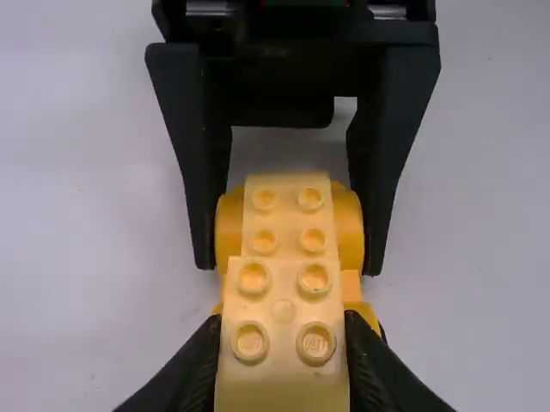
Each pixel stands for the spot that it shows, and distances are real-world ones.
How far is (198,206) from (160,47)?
0.054 meters

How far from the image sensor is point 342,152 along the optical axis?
7.25 inches

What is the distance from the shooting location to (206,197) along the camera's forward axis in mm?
119

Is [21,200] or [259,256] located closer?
[259,256]

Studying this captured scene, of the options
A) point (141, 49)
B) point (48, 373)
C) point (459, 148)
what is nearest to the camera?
point (48, 373)

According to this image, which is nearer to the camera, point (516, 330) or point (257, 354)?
point (257, 354)

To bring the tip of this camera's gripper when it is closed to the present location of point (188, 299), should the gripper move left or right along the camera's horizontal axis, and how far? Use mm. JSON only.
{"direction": "left", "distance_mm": 41}

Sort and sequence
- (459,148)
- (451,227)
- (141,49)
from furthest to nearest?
(141,49) → (459,148) → (451,227)

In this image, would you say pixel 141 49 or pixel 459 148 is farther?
pixel 141 49

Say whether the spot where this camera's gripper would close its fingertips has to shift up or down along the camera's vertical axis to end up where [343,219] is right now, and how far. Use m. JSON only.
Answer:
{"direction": "up", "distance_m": 0.031}

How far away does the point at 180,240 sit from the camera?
15.7cm

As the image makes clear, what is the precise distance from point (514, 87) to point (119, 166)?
0.242 meters

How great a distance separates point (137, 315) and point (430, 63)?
0.479ft

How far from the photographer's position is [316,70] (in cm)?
13.0

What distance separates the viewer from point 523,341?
133mm

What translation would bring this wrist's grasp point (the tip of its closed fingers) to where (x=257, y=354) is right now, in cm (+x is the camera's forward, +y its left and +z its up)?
(-1.3, 0.7, -0.1)

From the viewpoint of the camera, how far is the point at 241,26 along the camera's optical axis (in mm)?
110

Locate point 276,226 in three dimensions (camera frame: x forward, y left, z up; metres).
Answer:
(0.114, 0.002, -0.006)

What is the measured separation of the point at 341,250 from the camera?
11.8cm

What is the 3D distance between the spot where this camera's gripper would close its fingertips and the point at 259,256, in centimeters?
2.5

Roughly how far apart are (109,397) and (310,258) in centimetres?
9.3

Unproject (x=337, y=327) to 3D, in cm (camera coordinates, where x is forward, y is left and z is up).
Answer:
(8.7, -1.4, -3.1)

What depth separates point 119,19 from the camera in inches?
9.96

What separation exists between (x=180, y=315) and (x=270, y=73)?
0.106m

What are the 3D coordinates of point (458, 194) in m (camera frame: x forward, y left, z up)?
(0.169, -0.089, 0.008)

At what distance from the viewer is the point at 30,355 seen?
132 millimetres

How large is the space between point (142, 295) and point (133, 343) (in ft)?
0.064
